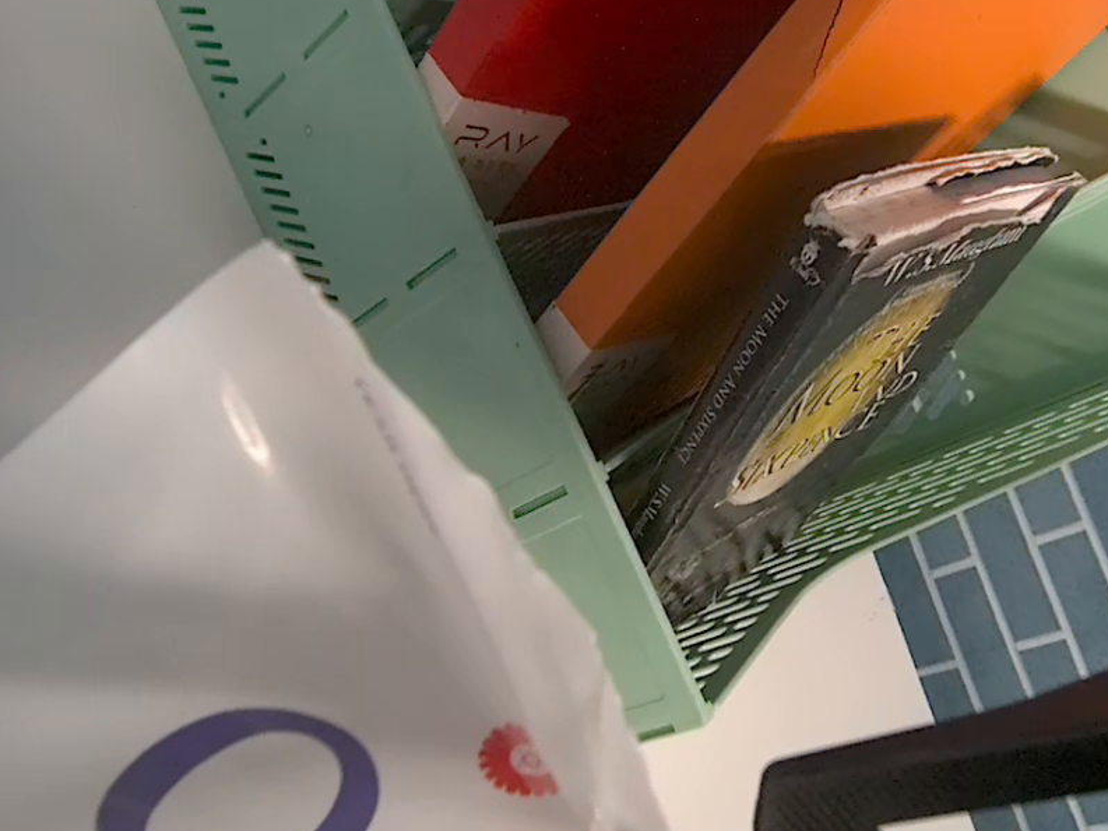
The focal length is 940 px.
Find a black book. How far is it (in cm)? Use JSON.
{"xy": [914, 242], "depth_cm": 24.7}
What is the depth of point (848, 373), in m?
0.307
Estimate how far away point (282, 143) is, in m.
0.319
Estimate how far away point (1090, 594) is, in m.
0.653
